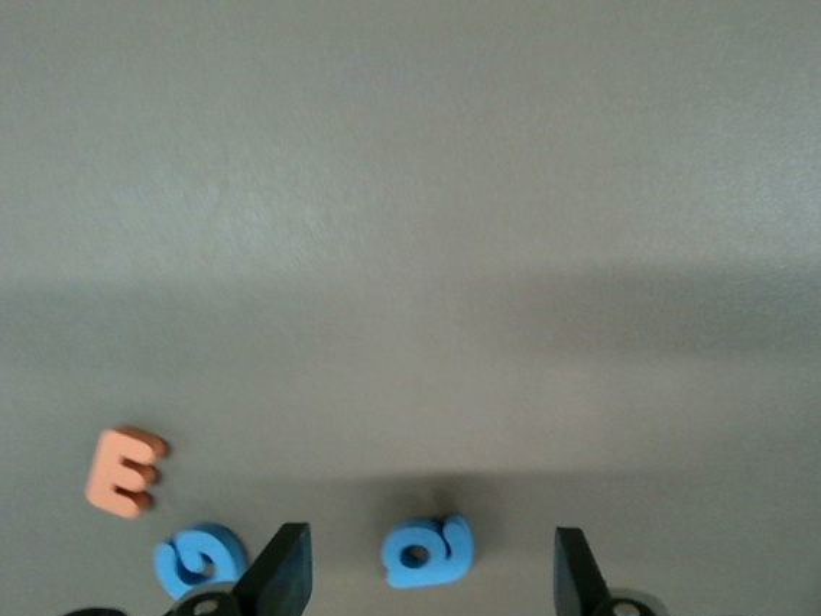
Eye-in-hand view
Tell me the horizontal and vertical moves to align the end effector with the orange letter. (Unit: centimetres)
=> Left 11.8 centimetres, then up 1.5 centimetres
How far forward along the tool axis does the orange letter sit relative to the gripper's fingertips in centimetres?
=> ~4.4 centimetres
